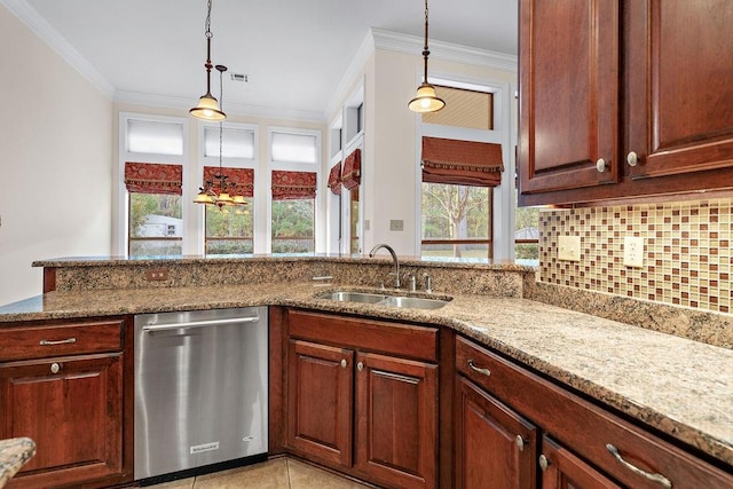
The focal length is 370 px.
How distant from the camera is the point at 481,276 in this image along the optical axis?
210 centimetres

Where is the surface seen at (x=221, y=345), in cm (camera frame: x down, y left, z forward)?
(53, 76, 193)

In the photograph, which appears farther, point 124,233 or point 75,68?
point 124,233

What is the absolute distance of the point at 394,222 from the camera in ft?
13.1

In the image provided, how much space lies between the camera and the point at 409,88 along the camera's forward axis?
3.99 m

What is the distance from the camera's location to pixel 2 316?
1.59m

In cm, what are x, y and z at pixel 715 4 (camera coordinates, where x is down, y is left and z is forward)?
(-59, -85, 89)

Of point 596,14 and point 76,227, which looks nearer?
point 596,14

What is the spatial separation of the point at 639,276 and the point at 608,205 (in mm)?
302

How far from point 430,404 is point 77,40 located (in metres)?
5.19

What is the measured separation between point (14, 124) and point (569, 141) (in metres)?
4.66

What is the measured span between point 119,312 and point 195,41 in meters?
3.50

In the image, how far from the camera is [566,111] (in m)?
1.27

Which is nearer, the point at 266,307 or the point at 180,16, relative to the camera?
the point at 266,307

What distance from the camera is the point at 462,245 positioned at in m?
4.53

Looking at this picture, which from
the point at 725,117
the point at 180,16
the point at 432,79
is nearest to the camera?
the point at 725,117

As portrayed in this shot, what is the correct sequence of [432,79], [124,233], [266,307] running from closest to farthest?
[266,307] < [432,79] < [124,233]

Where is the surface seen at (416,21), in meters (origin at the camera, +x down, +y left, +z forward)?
(-2.21, -0.49, 3.62)

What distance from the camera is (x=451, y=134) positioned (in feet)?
14.1

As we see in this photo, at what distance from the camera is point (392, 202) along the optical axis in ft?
13.1

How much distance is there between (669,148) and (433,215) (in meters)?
3.40

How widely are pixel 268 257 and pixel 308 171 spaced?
4.26m

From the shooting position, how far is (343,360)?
1822 mm
